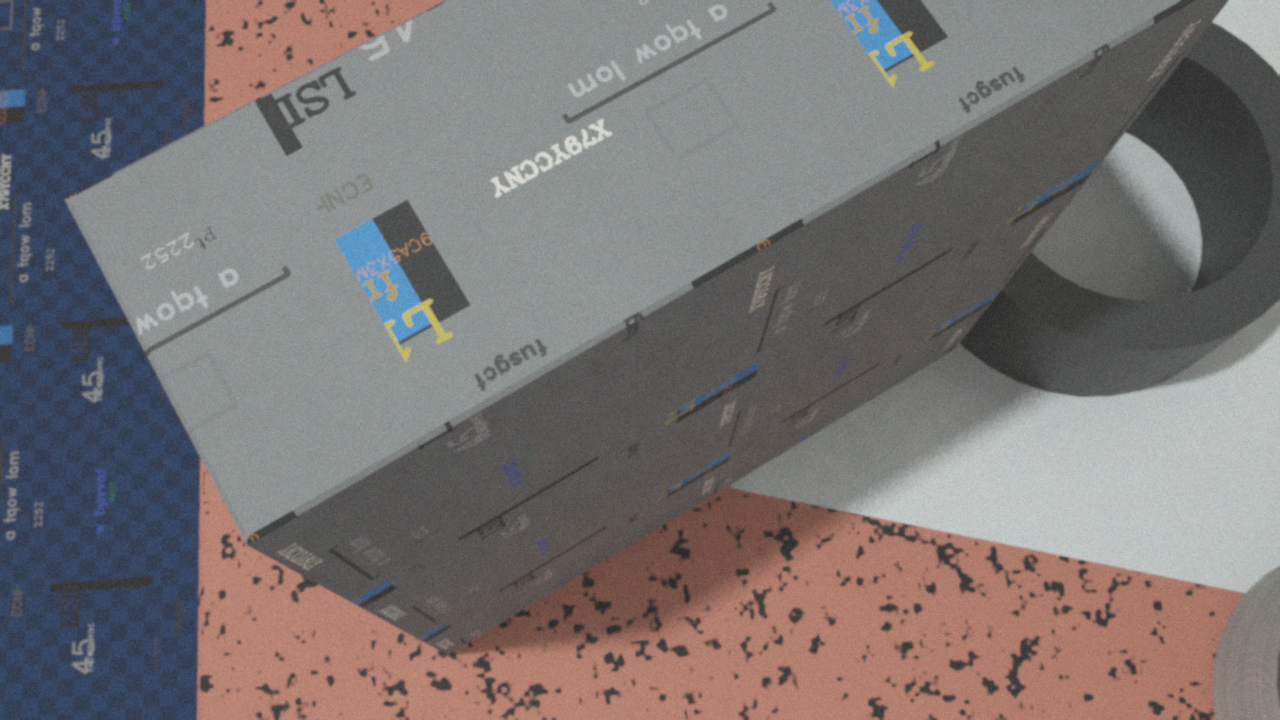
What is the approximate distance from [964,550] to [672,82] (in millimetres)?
229

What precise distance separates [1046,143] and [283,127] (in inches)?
4.99

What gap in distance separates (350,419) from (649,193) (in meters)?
0.05

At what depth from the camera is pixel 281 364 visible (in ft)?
0.62

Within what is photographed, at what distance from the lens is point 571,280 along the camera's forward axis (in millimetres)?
192

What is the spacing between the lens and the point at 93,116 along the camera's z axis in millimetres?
1460

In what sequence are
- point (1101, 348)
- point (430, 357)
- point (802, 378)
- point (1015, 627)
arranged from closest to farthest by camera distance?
point (430, 357), point (802, 378), point (1101, 348), point (1015, 627)

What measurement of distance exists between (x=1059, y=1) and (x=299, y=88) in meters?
0.11

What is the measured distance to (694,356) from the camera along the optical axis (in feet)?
0.75

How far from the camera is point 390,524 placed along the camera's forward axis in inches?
8.50

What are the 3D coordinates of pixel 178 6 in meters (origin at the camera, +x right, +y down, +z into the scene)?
(-0.504, -0.386, 1.497)

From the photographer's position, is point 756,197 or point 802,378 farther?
point 802,378

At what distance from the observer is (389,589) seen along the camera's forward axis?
0.26m

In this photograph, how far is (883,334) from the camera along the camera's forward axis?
0.31 metres

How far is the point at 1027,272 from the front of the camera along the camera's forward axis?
362 millimetres

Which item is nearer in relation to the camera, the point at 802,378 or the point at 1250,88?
the point at 802,378

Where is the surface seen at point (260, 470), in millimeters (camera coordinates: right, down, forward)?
(-51, 15, 185)
